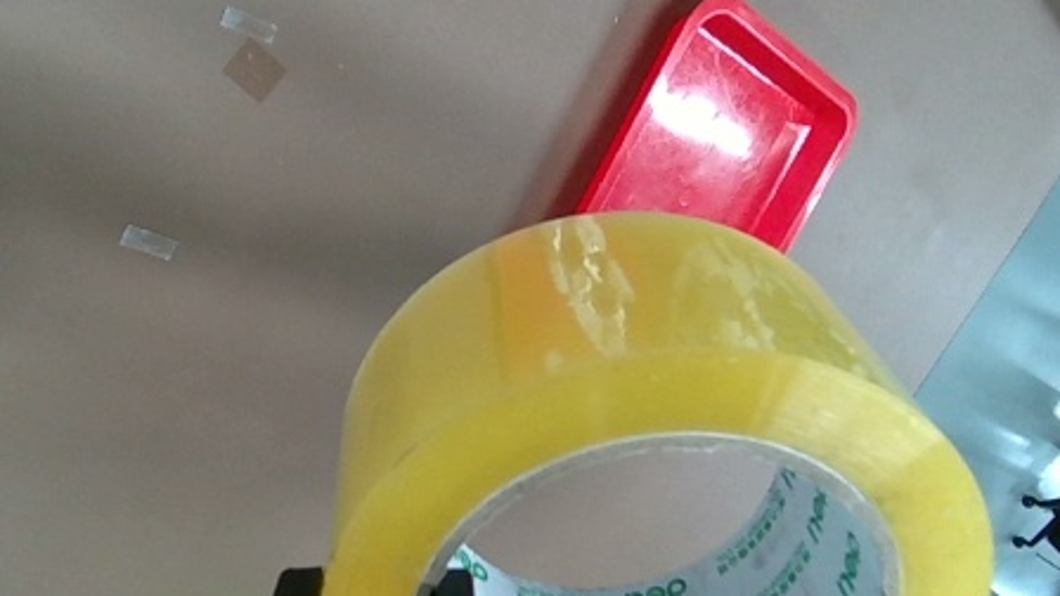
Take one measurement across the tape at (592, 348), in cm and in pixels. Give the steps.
Real size ≈ 9.8 cm
Edges: (339, 492), (980, 503)
Apparent size = sqrt((980 - 339)^2 + (503 - 492)^2) = 641 px
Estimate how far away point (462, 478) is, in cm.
13.2
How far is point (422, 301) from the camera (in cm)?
16.1
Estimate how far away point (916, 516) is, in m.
0.139
